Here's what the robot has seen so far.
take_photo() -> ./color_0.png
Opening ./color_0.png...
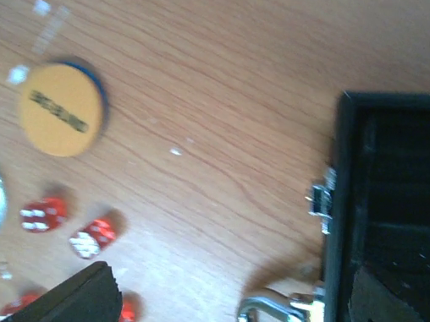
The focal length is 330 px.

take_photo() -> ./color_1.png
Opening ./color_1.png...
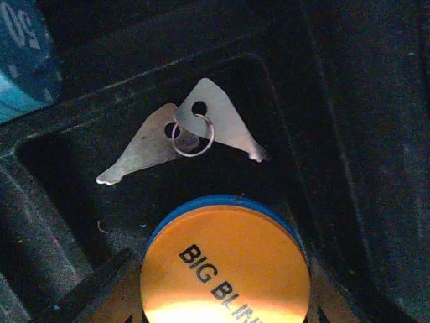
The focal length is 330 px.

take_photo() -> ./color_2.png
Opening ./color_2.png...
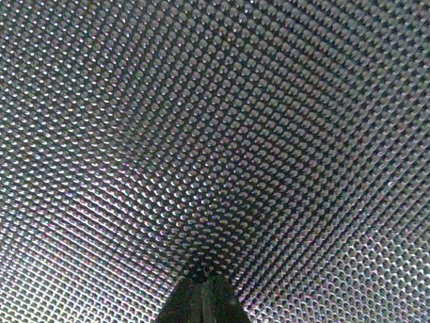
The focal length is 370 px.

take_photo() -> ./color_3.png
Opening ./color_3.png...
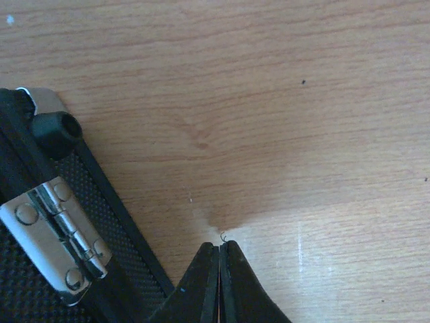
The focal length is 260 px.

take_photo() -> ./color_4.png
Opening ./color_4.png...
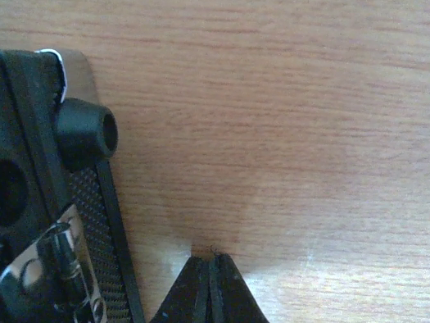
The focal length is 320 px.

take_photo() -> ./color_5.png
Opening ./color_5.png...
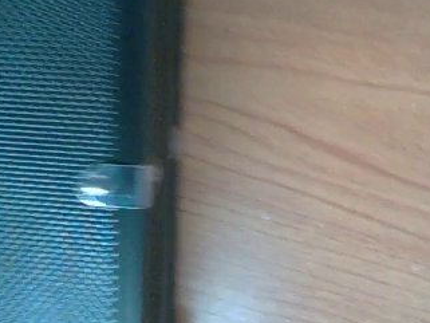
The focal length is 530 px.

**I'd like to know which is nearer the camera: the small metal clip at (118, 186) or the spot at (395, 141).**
The small metal clip at (118, 186).

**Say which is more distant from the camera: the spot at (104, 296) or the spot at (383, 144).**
The spot at (383, 144).

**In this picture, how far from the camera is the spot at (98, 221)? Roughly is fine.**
136 millimeters.

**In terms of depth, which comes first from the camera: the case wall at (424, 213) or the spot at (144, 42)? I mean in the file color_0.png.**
The case wall at (424, 213).

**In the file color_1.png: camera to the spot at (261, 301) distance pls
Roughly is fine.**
90 millimeters.

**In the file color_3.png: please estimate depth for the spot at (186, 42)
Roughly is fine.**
89 millimeters.

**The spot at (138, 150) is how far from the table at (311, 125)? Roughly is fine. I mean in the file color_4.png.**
45 millimeters.

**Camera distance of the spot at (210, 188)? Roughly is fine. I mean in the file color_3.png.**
103 millimeters.

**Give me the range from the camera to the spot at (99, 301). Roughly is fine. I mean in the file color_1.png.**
64 millimeters.

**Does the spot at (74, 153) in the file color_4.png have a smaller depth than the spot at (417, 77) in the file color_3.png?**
Yes.

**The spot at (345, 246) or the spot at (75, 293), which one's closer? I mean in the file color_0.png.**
The spot at (75, 293).

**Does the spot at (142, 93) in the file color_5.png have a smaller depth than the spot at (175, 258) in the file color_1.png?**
No.

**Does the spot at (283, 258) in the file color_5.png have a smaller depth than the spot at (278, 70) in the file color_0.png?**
No.

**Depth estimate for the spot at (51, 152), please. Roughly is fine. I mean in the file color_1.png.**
101 millimeters.

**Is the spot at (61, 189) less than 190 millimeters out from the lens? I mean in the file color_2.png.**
Yes.

